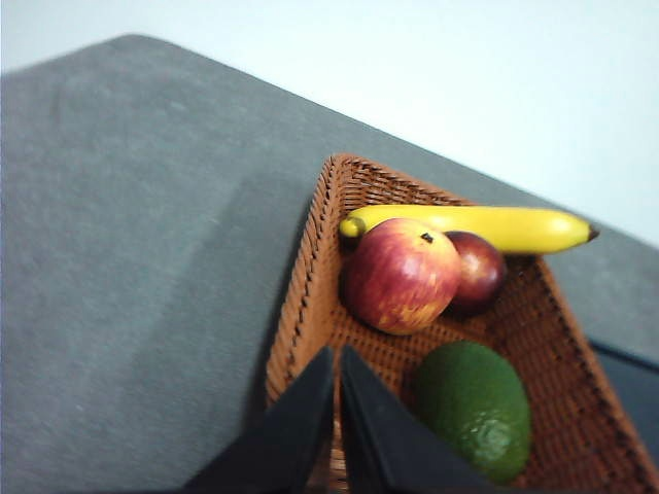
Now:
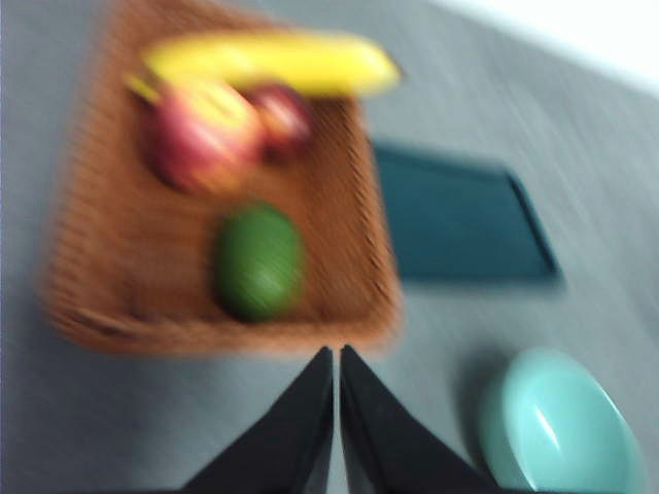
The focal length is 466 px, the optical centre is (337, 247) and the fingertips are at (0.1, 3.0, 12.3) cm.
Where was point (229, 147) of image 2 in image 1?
[430, 275]
